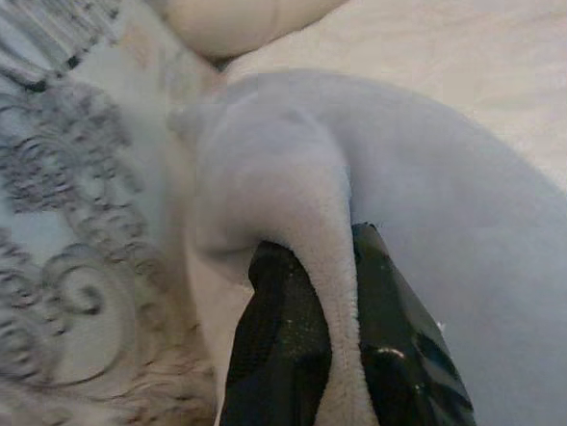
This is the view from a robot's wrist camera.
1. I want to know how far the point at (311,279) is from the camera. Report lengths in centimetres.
Roughly 6.7 cm.
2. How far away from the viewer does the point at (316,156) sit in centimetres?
Roughly 8.7 cm.
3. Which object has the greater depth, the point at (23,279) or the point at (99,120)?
The point at (99,120).
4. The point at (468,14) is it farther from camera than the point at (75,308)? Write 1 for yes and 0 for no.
1
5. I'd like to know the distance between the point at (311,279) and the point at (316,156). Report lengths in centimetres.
Roughly 3.1 cm.
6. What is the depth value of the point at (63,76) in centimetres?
Roughly 25.4 cm.
